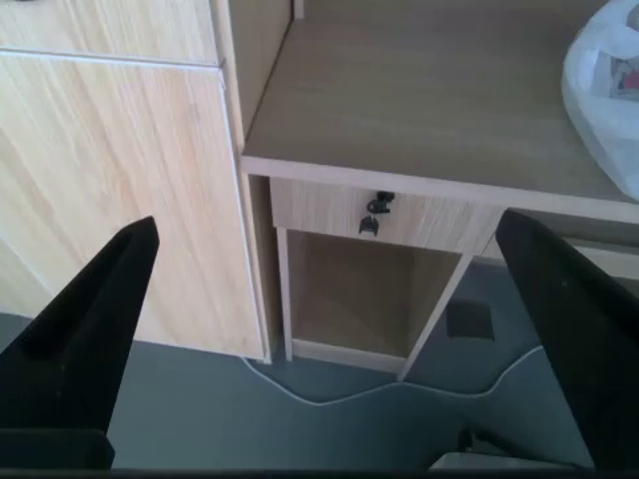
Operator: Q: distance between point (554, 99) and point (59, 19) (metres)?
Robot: 0.538 meters
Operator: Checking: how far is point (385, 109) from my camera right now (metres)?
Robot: 0.510 meters
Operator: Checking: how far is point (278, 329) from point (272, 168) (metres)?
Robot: 0.524 meters
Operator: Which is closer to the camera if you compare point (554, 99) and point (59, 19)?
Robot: Point (59, 19)
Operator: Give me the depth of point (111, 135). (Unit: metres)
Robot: 0.445 meters
